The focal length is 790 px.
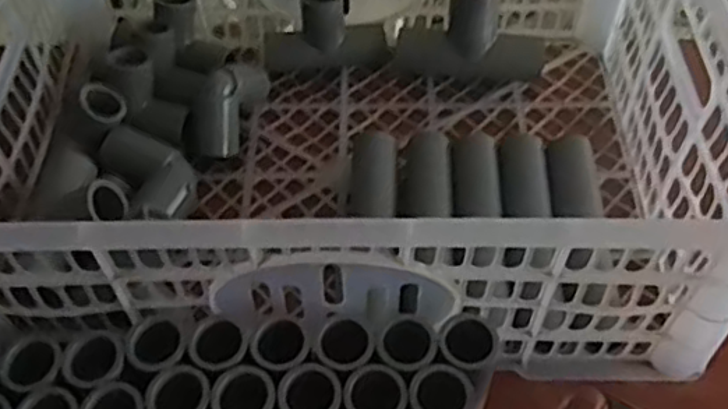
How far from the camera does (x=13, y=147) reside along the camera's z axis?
1.422 ft

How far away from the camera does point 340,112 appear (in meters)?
0.54

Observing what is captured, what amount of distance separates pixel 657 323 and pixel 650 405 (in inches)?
2.08

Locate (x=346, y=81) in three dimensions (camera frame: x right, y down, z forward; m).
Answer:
(-0.013, -0.088, 0.562)

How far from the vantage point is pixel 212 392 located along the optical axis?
1.175 feet

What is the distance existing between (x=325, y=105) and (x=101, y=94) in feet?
0.49

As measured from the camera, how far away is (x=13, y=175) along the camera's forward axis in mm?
437

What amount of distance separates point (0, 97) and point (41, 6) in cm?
9.4

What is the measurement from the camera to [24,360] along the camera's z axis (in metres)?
0.36

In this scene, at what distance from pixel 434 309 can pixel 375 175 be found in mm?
125

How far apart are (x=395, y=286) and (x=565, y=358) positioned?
115 millimetres

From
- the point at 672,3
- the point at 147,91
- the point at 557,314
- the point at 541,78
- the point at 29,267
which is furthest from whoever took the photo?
the point at 541,78

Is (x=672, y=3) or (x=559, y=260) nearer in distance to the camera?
(x=559, y=260)

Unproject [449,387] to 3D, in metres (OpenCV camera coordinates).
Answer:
(0.039, 0.082, 0.362)

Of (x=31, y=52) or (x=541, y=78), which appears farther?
(x=541, y=78)

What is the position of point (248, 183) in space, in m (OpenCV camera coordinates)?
(-0.074, -0.014, 0.503)

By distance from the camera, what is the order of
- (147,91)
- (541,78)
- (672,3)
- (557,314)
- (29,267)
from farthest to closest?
(541,78)
(147,91)
(672,3)
(557,314)
(29,267)

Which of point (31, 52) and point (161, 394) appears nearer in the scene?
point (161, 394)

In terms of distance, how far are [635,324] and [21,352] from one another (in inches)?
11.80

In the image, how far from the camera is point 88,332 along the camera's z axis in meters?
0.38

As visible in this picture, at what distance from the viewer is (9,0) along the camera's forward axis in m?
0.44

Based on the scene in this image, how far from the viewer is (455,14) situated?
21.05 inches

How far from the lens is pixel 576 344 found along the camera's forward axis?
426 mm
